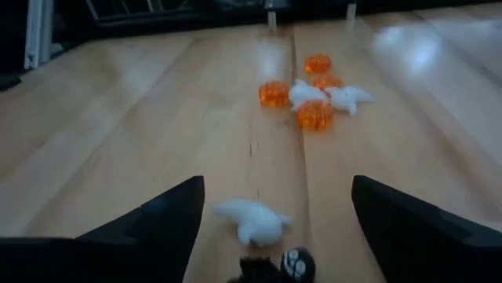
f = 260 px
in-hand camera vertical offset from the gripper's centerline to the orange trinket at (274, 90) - 1.0 inches up.
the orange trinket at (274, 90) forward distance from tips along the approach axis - 4.0 inches.
